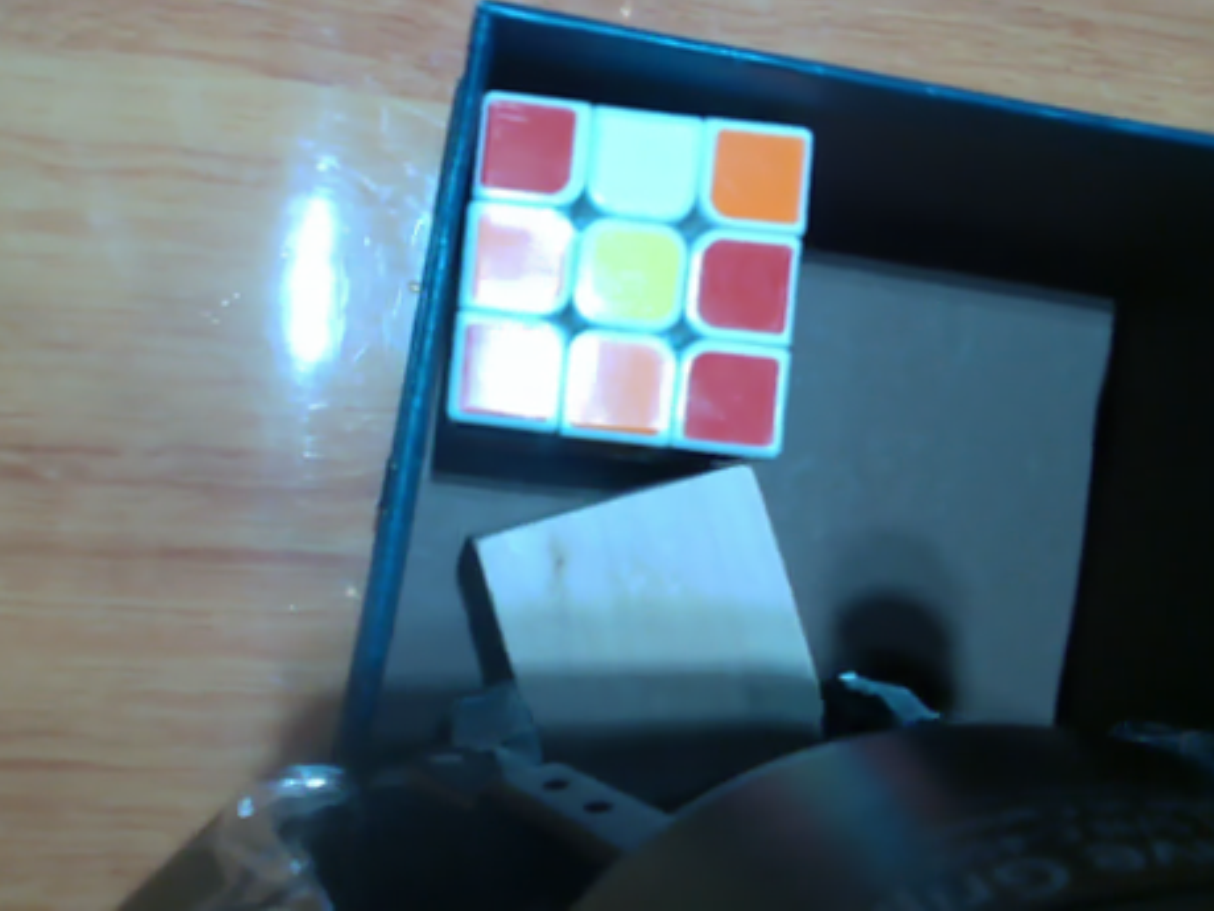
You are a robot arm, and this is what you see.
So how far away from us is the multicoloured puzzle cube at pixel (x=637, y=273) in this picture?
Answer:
about 19.9 centimeters
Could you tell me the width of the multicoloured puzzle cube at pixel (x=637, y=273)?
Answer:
about 5.6 centimeters
